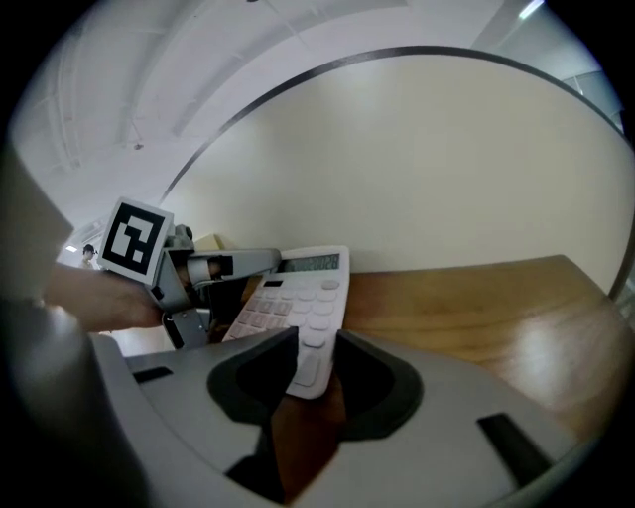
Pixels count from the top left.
1. From this vantage point, how far off is the calculator seen at column 297, row 293? Roughly is fine.
From the viewpoint of this photo, the calculator seen at column 297, row 293 is 136 millimetres away.
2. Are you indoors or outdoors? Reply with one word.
Indoors
3. I'm trying to tell which is farther from the camera, the spot at pixel column 202, row 173 or the spot at pixel column 242, row 324.
Looking at the spot at pixel column 202, row 173 and the spot at pixel column 242, row 324, the one further back is the spot at pixel column 202, row 173.
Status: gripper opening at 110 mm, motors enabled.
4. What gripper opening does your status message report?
110 mm
5. At what distance from the camera does the spot at pixel column 206, row 241 appear? Roughly is fine.
The range from the camera to the spot at pixel column 206, row 241 is 250 millimetres.
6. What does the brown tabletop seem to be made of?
Polished wood
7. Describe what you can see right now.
A pale calculator with a small display is between the dark fingers of a gripper, with another gripper carrying a black-and-white square marker beside it and a cream-coloured panel behind.
